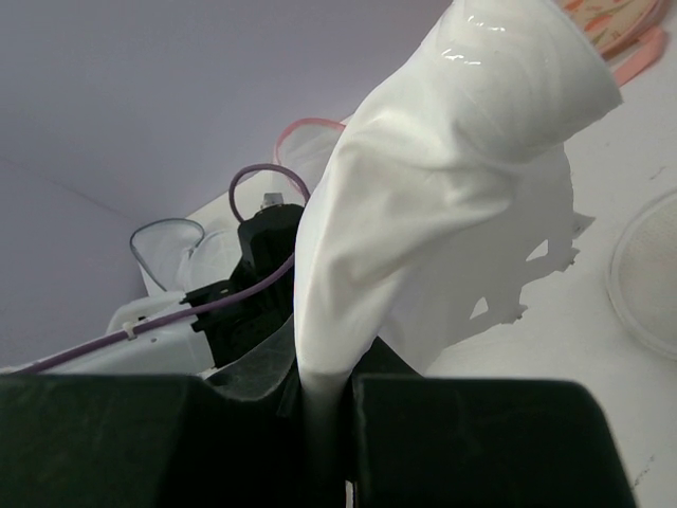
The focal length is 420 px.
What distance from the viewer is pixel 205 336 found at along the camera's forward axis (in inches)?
15.06

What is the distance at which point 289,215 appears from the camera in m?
0.406

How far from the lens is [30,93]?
71.9 cm

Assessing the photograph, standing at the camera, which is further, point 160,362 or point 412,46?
point 412,46

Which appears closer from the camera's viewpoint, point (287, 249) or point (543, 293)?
point (287, 249)

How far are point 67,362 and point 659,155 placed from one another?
1.950ft

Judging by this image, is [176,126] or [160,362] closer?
[160,362]

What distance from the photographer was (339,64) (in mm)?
696

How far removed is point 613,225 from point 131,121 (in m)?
0.800

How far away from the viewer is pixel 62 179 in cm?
91.6

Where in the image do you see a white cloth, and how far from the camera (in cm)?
(444, 180), 9.8 cm

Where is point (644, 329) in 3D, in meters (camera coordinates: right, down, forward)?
(0.259, 0.068, 0.358)

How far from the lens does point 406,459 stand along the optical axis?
0.030 meters

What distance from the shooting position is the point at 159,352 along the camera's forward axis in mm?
368

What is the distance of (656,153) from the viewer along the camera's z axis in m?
0.422

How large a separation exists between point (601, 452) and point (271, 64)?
0.752m

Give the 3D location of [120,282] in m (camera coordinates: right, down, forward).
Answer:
(-0.540, 0.071, 0.979)

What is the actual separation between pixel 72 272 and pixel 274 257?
0.726 meters
